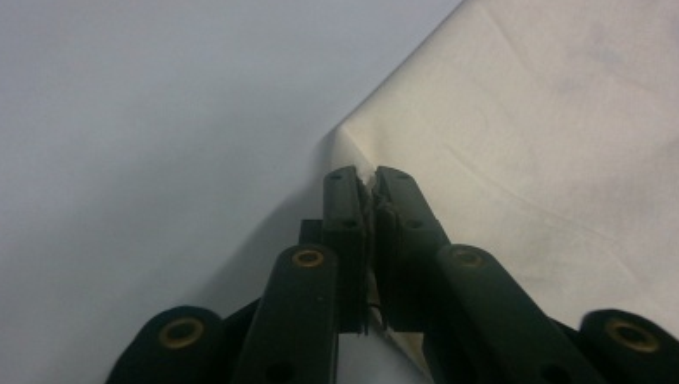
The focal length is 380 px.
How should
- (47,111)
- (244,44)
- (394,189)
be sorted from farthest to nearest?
(244,44) → (47,111) → (394,189)

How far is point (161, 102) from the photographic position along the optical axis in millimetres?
120

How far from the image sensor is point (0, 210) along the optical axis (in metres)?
0.100

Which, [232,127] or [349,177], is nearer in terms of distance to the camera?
[349,177]

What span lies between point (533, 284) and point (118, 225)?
12.4 cm

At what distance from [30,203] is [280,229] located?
0.231 feet

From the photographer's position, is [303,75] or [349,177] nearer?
[349,177]

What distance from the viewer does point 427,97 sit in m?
0.138

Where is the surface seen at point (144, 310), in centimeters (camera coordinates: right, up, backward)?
(-5.1, -3.1, -9.7)

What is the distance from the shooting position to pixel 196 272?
103 millimetres

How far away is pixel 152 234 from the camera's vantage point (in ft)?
0.343

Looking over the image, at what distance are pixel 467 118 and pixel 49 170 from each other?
13.7 centimetres

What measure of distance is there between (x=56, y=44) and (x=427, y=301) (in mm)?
143

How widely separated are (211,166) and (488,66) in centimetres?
11.3

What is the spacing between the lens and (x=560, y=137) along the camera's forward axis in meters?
0.141

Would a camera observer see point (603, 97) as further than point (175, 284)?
Yes

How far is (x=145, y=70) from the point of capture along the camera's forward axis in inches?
4.89

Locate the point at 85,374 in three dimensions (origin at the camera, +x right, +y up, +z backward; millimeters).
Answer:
(-62, -44, -89)

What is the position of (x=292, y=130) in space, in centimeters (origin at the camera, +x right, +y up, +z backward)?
(-1.6, 2.0, -12.4)

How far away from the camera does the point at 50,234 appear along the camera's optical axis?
10.0cm

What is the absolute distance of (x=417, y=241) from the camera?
0.078 metres

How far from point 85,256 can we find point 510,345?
4.08 inches

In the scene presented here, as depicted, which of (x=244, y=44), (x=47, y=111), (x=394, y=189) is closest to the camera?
(x=394, y=189)
